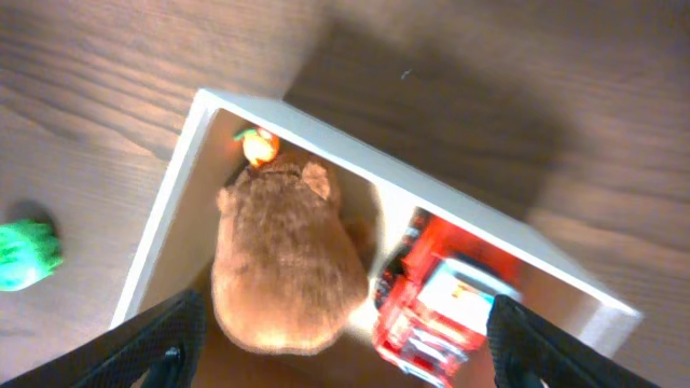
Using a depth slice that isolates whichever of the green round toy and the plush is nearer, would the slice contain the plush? yes
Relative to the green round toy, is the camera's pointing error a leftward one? no
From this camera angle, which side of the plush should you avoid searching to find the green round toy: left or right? right
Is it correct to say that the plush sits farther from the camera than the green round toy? no
